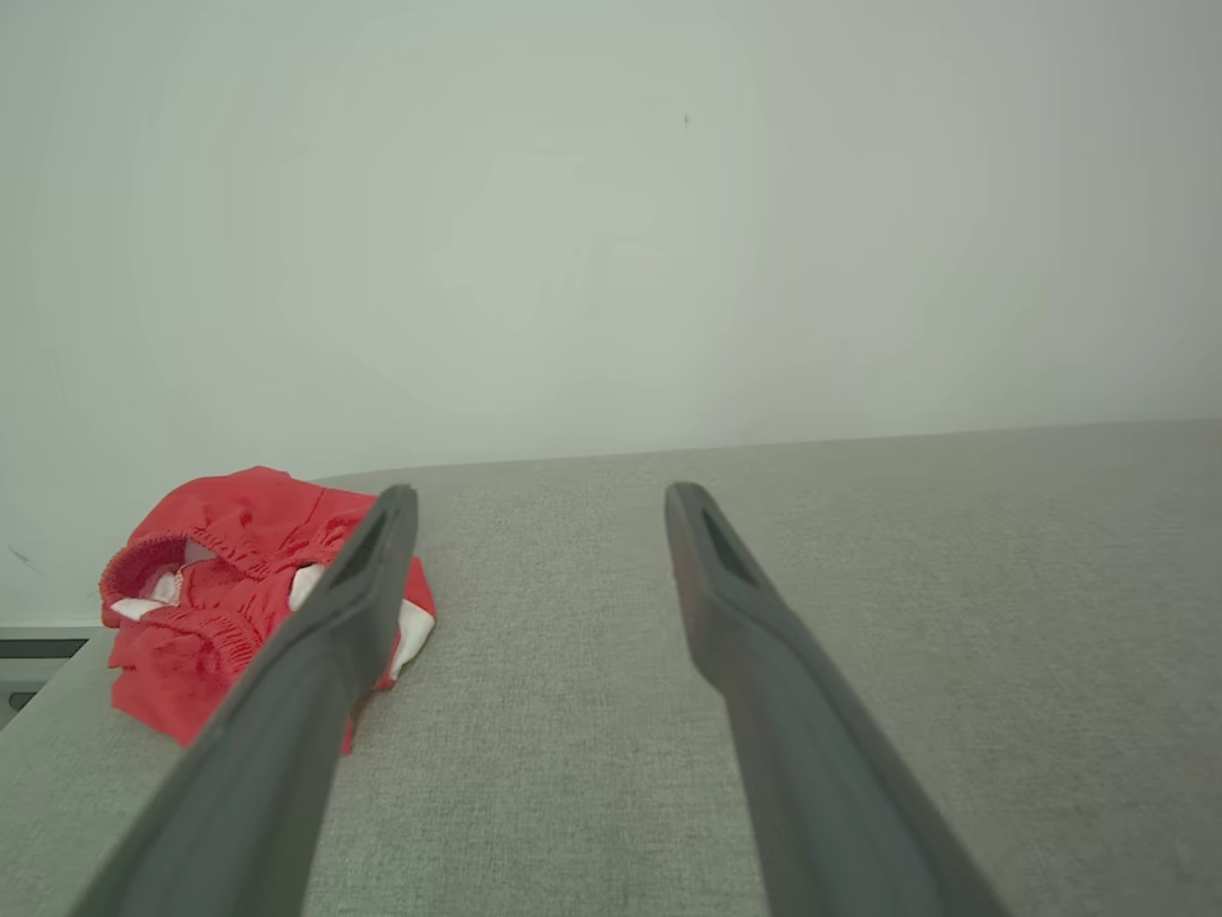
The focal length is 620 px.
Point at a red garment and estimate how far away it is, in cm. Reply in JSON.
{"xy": [270, 520], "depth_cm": 38.9}
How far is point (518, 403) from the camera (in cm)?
66.0
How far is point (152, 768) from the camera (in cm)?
27.4
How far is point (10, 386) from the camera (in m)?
0.703
